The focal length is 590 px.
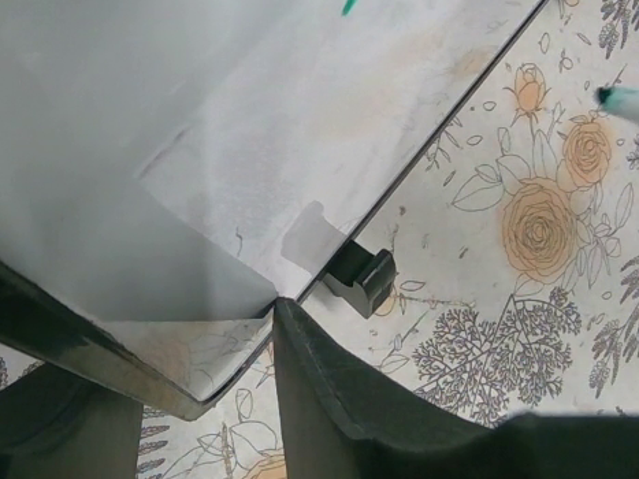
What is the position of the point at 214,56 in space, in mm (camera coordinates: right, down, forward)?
(-11, -19, 59)

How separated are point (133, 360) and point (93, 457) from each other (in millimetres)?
18

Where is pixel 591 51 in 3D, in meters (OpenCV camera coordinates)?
(0.111, -0.078, 0.264)

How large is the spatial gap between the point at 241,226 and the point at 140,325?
0.022 m

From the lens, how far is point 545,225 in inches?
9.89

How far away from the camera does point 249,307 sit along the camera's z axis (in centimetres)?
12.6

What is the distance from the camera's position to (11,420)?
0.222 feet

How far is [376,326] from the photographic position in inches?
8.40

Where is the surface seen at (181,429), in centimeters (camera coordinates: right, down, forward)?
(-4.3, 5.9, 17.9)

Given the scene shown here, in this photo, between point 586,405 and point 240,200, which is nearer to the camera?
point 240,200

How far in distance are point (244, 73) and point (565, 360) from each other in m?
0.229

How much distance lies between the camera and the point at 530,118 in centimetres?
24.7

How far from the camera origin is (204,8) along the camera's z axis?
0.053 meters

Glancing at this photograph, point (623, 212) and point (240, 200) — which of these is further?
point (623, 212)

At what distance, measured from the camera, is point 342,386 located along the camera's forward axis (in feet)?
0.296

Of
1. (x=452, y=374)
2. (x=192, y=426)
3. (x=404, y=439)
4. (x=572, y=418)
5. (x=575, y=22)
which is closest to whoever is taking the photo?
(x=572, y=418)

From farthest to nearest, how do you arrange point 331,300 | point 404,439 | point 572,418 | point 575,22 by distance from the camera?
point 575,22 → point 331,300 → point 404,439 → point 572,418

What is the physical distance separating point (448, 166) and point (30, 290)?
0.626ft

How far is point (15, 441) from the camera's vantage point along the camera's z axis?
0.058 m

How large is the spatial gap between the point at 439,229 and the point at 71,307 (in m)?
0.177

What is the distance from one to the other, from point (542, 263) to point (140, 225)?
0.214m

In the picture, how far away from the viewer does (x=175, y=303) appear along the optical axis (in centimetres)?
9.0

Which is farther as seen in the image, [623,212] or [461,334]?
[623,212]
